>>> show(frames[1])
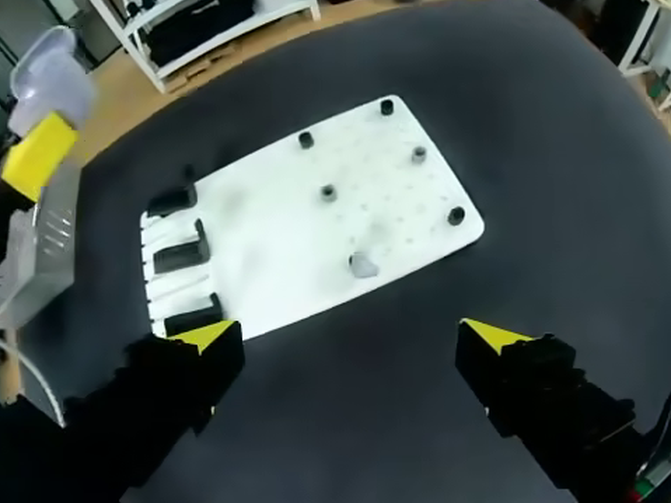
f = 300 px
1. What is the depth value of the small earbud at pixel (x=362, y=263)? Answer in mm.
183 mm
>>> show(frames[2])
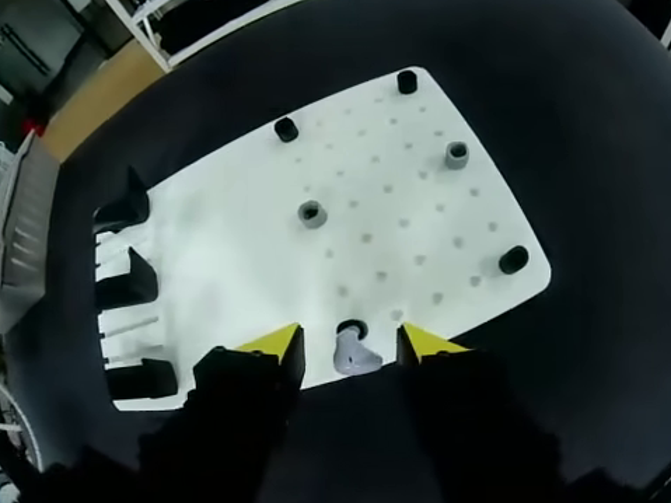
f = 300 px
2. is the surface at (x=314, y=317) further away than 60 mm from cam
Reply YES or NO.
YES
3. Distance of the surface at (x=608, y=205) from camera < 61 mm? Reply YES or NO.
NO
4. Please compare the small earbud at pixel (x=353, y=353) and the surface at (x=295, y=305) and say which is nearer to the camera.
the small earbud at pixel (x=353, y=353)
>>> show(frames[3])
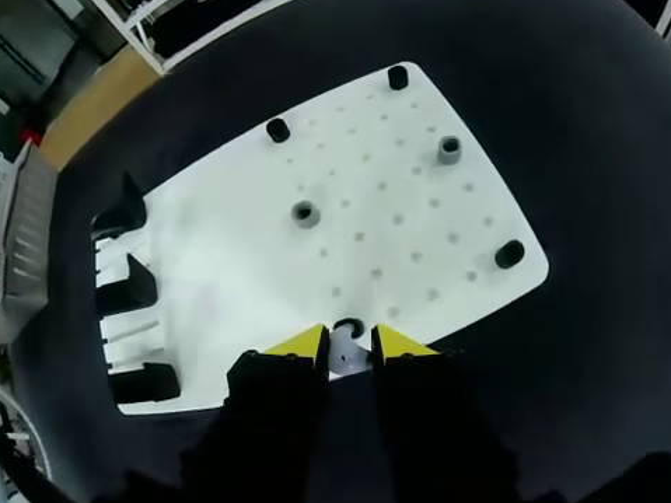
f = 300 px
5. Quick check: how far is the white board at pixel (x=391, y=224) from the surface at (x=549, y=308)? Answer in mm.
92 mm
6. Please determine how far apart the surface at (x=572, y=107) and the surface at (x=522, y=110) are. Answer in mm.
43 mm
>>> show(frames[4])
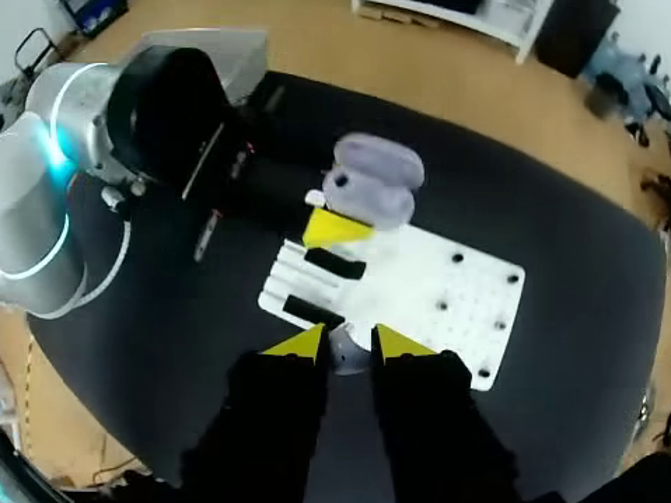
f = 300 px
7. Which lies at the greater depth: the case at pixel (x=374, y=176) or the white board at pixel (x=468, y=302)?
the white board
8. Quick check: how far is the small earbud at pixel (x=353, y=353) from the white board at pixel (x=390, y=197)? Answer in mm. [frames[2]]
81 mm
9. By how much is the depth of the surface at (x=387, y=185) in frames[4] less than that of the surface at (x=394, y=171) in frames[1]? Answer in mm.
82 mm
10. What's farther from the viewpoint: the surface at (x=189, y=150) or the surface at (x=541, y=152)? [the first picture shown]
the surface at (x=189, y=150)
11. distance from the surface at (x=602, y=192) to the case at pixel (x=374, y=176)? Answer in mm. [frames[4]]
1717 mm
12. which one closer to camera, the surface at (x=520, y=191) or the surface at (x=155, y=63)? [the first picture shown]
the surface at (x=520, y=191)
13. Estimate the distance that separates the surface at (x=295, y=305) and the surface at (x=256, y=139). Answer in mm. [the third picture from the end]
110 mm
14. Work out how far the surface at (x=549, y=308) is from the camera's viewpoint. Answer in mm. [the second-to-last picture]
116 mm
